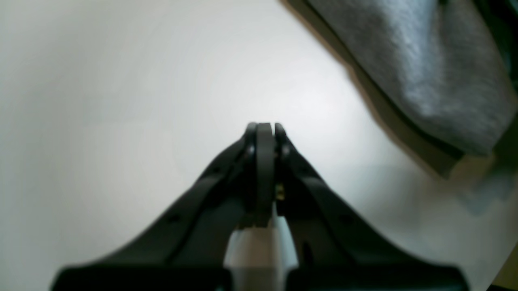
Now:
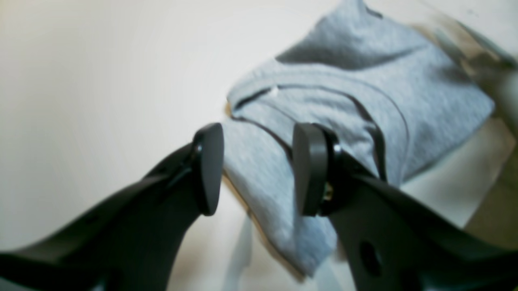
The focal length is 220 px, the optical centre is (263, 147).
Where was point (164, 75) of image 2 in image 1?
out of view
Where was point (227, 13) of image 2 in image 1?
out of view
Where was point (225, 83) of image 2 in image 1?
out of view
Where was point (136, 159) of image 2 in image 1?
out of view
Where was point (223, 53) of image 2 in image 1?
out of view
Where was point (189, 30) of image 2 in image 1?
out of view
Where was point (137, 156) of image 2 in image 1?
out of view
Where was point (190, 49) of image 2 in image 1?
out of view
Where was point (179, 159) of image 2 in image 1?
on the gripper
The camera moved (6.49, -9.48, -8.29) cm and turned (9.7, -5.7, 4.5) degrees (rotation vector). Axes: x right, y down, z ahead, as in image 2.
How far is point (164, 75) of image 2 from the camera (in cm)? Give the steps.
In image 1: out of view, so can't triangulate
Depth ≈ 24.4 cm
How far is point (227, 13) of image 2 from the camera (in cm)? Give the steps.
In image 1: out of view, so can't triangulate
Depth ≈ 25.8 cm
